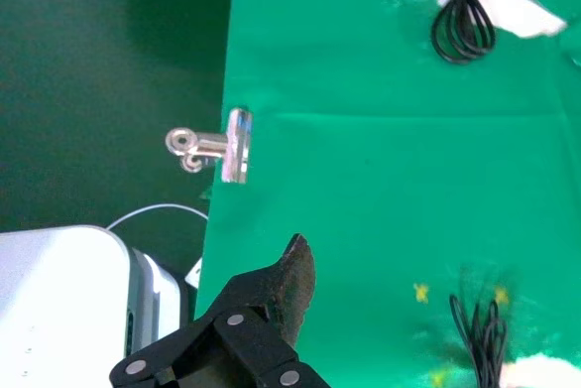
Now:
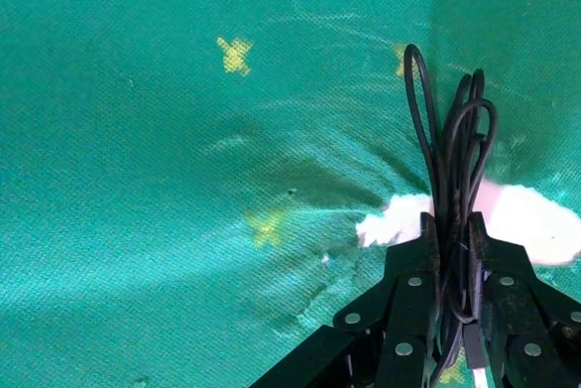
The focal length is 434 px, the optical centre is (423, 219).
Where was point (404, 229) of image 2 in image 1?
[503, 381]
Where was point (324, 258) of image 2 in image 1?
out of view
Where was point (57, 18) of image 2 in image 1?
[347, 276]
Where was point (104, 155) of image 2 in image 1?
[363, 339]
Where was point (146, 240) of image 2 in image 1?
[379, 383]
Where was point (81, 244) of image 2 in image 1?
[350, 384]
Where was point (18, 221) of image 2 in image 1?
[323, 371]
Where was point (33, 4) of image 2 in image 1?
[338, 270]
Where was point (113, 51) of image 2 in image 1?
[369, 290]
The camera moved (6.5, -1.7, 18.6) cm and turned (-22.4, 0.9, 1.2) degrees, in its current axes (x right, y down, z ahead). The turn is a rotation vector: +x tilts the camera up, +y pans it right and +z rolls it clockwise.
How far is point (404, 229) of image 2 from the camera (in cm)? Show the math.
Same point in image 1: (503, 381)
Lens distortion: small
Corrected for the turn = (503, 381) rotated by (22.4, -0.9, -1.2) degrees = (493, 203)
Parallax in x = 493 - 404 = 89 px
Pixels from centre = 493 - 423 = 70 px
Depth = (focal length × move right - pixels from centre × move ahead) / parallax = (434 × 6.5 - 70 × 18.6) / 89 = (2821 - 1302) / 89 = 1519 / 89 = 17.1 cm
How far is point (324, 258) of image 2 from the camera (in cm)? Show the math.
Same point in image 1: out of view, so can't triangulate
Estimated depth ≈ 16.7 cm
